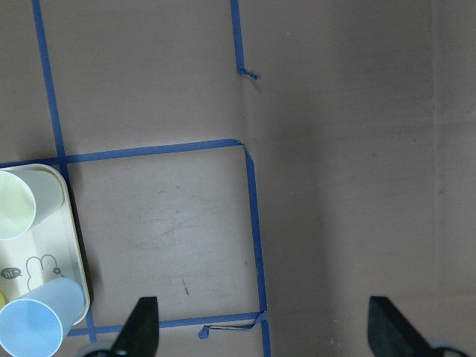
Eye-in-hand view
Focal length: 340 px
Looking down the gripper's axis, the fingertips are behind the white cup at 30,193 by 21cm.
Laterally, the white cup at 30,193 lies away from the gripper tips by 24cm to the left.
